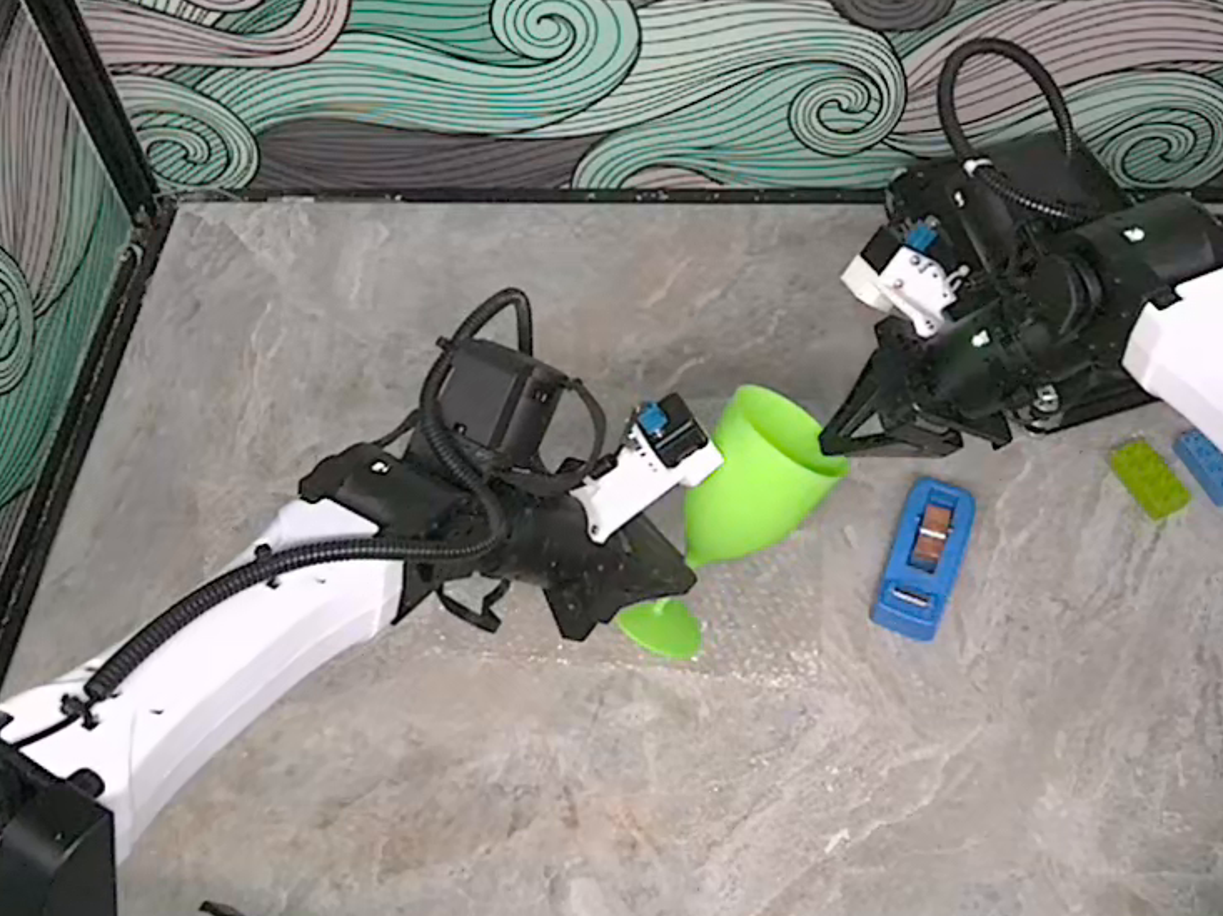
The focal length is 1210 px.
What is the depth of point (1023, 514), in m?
1.004
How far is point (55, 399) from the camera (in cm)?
112.0
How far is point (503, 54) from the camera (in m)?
1.162
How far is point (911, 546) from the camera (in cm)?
94.1
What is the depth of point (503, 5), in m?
1.118
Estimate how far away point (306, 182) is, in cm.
127.3
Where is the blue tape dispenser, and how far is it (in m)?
(926, 549), 0.936 m
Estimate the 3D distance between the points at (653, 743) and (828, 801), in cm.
13.0
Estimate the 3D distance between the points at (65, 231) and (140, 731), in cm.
81.6
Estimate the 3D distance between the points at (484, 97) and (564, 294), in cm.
21.6
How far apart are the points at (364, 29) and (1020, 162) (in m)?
0.701
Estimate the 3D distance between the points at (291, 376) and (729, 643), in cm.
46.4
